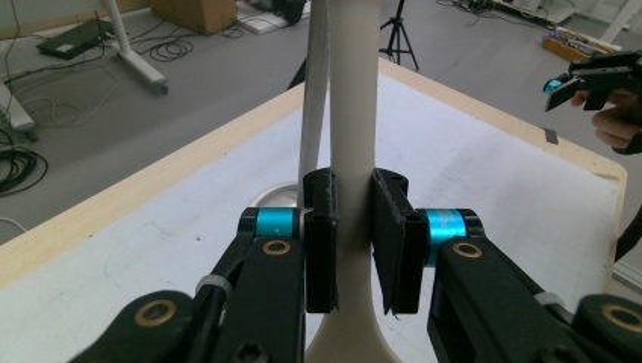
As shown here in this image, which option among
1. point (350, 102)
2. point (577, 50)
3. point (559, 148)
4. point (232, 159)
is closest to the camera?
point (350, 102)

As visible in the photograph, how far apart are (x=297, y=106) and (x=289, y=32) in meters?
1.876

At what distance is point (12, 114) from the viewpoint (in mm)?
1325

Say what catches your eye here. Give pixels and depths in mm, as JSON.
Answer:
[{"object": "spoon", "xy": [352, 152], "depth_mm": 105}]

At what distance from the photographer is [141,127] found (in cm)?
146.1

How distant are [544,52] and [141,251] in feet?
9.976

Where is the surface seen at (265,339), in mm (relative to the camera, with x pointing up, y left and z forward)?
(-23, 8, 48)

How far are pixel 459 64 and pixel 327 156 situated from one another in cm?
205.7

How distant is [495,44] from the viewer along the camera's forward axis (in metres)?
2.478

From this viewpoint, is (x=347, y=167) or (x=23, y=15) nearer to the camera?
(x=347, y=167)

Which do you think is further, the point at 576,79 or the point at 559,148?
the point at 559,148

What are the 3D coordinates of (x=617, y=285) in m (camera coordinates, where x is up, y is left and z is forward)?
(-0.368, -1.047, 1.156)

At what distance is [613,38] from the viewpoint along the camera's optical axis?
2.726 metres

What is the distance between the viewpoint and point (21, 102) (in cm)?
149.5

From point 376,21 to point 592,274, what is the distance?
1.607 ft

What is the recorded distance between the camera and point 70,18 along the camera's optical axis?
6.447ft

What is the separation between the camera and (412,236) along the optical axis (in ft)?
0.253

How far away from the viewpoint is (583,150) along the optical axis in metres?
0.621
